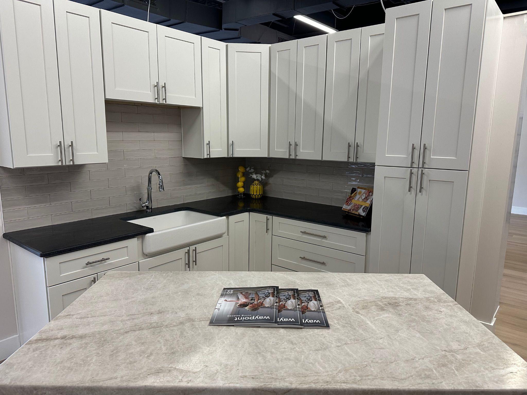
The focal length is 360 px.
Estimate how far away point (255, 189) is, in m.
4.094
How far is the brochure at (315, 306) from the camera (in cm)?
137.8
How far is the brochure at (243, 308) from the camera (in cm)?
139.1
